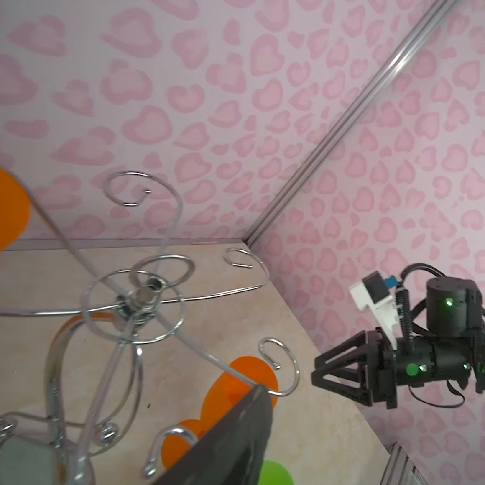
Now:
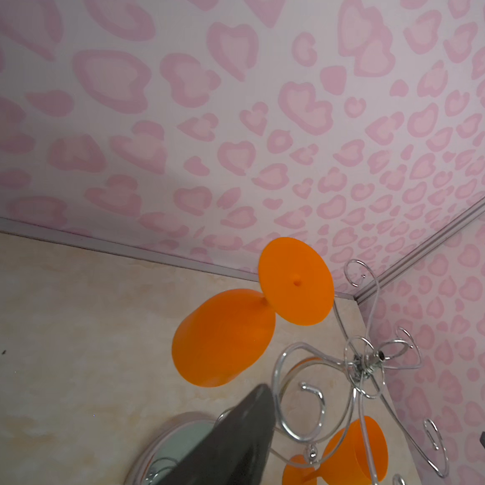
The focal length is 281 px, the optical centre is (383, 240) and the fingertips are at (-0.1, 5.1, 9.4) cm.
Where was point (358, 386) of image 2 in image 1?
[130, 334]
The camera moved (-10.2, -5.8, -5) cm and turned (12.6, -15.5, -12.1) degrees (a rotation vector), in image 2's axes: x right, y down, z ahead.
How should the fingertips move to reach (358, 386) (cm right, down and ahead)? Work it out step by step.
Match in image 1: (130, 334)
Lens distortion: small
With the camera's turn undone = (130, 334) rotated by (-12.6, 15.5, 12.1) degrees = (213, 340)
Disparity in x = 213 - 358 = -145 px
Pixels from centre = 213 - 383 = -170 px
Depth = (focal length * move right - pixels from centre * move ahead) / disparity = (281 * (-10.2) - (-170) * (-5)) / (-145) = (-2866.2 - 850) / (-145) = -3716.2 / (-145) = 25.6 cm
Right of the camera ≈ -2.3 cm
Down from the camera ≈ 12.5 cm
From the fingertips = (right, down, depth) - fingertips = (-2.3, 12.5, 25.6) - (-0.1, 5.1, 9.4) = (-2.2, 7.4, 16.2) cm
Is that point where the fingertips would close? no
